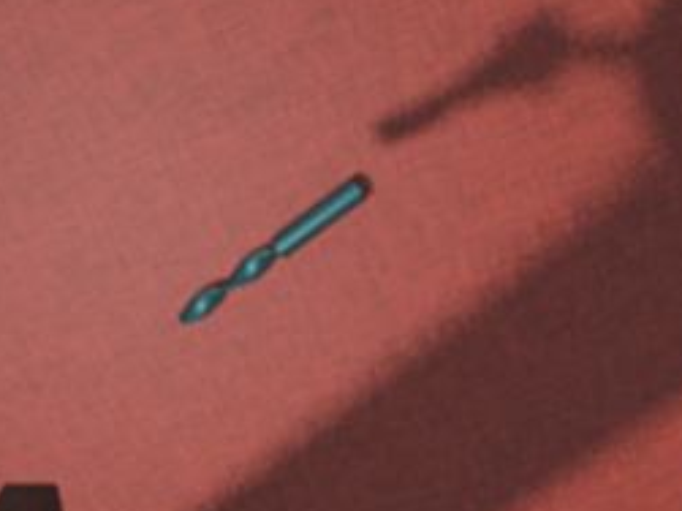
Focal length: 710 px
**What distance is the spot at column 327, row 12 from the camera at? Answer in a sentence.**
Relative to the camera, the spot at column 327, row 12 sits at a depth of 24.0 centimeters.

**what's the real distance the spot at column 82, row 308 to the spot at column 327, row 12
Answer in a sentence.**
The spot at column 327, row 12 lies at a distance from the spot at column 82, row 308 of about 13.8 centimeters.

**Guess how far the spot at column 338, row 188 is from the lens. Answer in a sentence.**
Judging by eye, the spot at column 338, row 188 is 24.9 centimeters from the camera.

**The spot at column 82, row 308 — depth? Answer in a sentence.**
The camera sees the spot at column 82, row 308 at a depth of 26.7 centimeters.

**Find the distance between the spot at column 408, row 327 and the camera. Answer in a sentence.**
The z-distance from the camera to the spot at column 408, row 327 is 27.1 centimeters.

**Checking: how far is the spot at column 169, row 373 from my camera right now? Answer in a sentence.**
The depth of the spot at column 169, row 373 is 27.5 centimeters.

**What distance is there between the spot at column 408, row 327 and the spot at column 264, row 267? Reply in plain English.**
Straight-line distance, the spot at column 408, row 327 to the spot at column 264, row 267: 6.0 centimeters.

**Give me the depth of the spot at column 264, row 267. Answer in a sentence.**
The distance from the camera to the spot at column 264, row 267 comes out to 25.7 centimeters.

